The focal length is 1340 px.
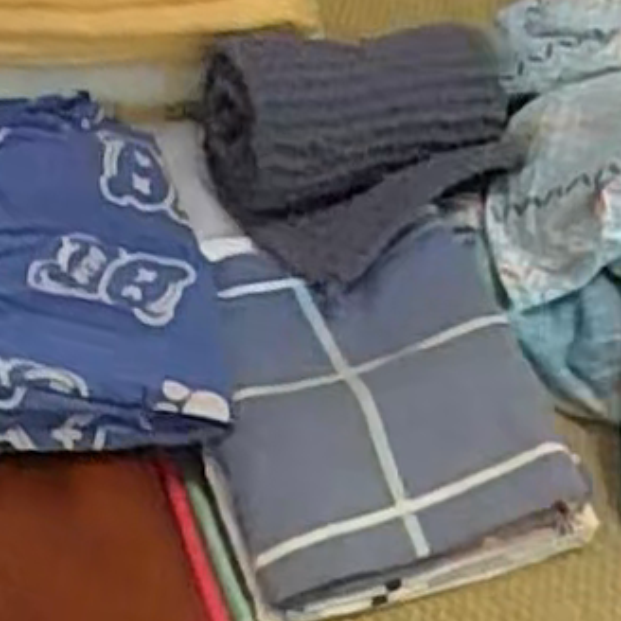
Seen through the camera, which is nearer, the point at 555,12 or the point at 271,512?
the point at 271,512

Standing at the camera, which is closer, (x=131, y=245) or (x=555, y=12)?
(x=131, y=245)

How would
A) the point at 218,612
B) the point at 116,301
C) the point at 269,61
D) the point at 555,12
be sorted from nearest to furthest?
the point at 218,612, the point at 116,301, the point at 269,61, the point at 555,12

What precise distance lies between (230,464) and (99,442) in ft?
0.247

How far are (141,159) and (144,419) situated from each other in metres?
0.222

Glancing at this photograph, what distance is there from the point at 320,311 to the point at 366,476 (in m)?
0.135

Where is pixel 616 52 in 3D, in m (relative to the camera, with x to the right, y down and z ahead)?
(0.196, -0.166, 0.893)

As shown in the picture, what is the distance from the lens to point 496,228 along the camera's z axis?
864 mm

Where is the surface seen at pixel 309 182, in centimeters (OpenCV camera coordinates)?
(-0.1, -8.1, 86.2)

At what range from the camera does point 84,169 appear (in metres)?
0.869

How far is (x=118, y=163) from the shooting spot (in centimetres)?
87.8

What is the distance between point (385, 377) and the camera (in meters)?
0.775

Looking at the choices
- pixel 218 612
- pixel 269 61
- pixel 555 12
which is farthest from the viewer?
pixel 555 12

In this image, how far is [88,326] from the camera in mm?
772

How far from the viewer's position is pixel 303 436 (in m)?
0.751

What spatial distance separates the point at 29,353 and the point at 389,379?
0.206 meters

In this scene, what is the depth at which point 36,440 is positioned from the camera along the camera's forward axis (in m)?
0.739

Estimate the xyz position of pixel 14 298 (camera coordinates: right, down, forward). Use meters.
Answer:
(-0.175, -0.008, 0.779)

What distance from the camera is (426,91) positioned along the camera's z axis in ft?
2.895

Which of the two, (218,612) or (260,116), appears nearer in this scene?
(218,612)

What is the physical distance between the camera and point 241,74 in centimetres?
84.7

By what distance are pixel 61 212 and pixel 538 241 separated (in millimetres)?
298

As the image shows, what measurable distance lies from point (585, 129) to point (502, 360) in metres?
0.167
